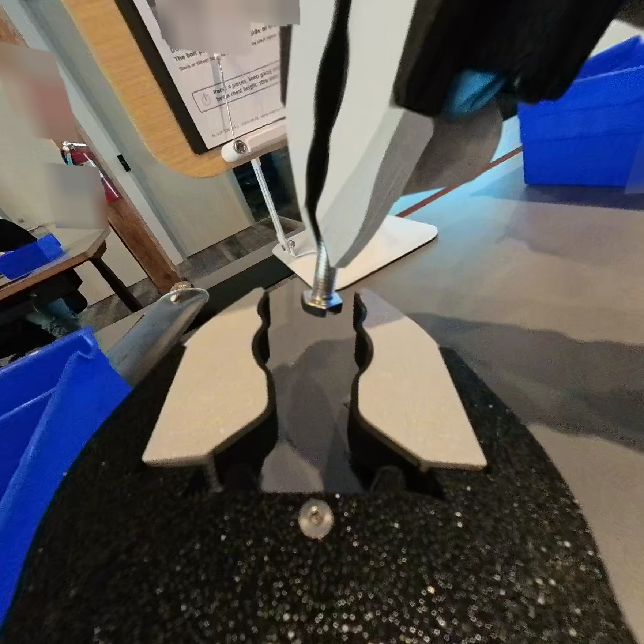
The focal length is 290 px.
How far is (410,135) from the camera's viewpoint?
7.5cm

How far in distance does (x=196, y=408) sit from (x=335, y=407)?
0.464 feet

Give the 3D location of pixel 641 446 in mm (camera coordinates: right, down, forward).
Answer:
(140, 54, 136)

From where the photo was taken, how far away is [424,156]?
9.1cm

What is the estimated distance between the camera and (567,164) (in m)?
0.32

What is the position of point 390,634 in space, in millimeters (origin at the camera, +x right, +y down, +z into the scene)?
(9, 41, 40)

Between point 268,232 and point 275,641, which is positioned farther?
point 268,232

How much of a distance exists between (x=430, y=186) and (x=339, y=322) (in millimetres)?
184

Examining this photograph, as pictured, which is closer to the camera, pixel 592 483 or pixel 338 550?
pixel 338 550

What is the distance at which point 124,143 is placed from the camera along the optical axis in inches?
110.75

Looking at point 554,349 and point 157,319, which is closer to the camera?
point 554,349

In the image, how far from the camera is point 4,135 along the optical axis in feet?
7.87

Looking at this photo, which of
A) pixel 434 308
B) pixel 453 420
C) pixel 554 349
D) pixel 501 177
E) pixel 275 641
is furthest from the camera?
pixel 501 177

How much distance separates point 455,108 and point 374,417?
8.4 centimetres

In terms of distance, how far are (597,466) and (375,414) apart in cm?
13.0

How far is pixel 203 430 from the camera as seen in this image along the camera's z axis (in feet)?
0.22

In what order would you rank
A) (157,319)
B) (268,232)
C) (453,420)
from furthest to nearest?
(268,232), (157,319), (453,420)

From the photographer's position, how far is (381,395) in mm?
78

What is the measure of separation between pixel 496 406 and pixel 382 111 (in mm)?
78

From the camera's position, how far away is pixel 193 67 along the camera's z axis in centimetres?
25.7

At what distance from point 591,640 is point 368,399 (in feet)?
0.16

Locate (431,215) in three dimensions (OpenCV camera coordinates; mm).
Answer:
(146, -143, 396)

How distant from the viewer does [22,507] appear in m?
0.09
